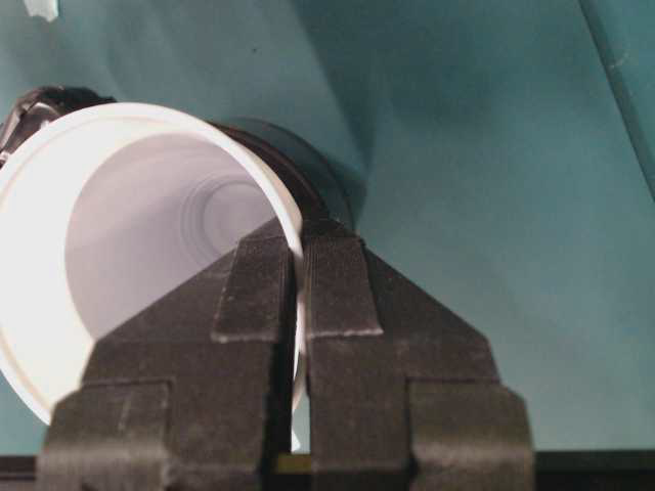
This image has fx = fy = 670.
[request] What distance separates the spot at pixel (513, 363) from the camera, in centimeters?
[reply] 24.6
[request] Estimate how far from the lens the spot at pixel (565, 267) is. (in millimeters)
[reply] 234
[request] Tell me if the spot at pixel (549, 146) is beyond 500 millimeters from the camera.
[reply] No
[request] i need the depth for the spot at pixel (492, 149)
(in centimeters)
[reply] 22.5
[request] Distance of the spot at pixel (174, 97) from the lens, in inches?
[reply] 8.8
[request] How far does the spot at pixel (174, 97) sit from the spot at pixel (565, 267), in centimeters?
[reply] 14.7
